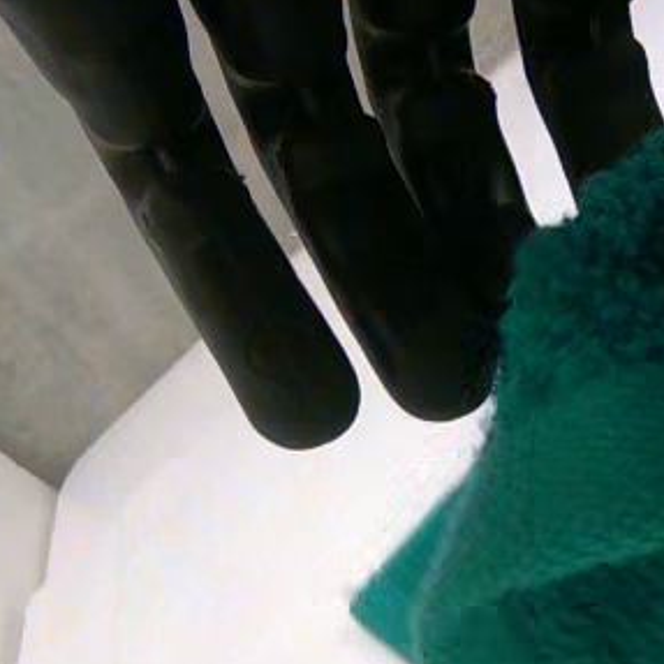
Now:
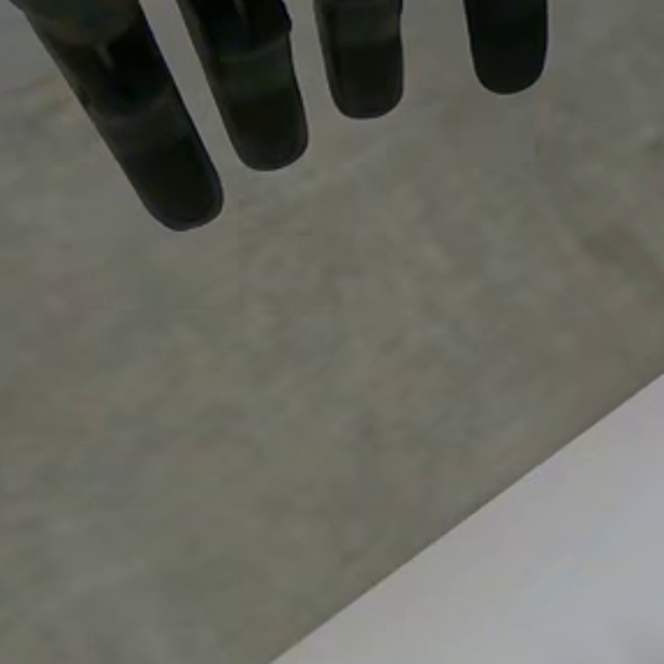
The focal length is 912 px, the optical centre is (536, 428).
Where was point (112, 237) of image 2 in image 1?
out of view
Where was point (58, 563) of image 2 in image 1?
out of view
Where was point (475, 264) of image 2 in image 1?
out of view
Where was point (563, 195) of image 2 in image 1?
out of view
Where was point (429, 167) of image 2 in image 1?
out of view
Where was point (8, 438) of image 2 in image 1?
out of view
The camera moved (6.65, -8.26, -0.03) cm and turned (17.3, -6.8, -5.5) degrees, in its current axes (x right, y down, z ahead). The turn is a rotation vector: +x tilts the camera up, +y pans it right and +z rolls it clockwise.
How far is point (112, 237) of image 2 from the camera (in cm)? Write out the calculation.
Same point in image 1: out of view, so can't triangulate
Depth by eye ≈ 62.2 cm
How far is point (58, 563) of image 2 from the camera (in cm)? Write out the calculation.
Same point in image 1: out of view, so can't triangulate
Depth by eye ≈ 64.7 cm
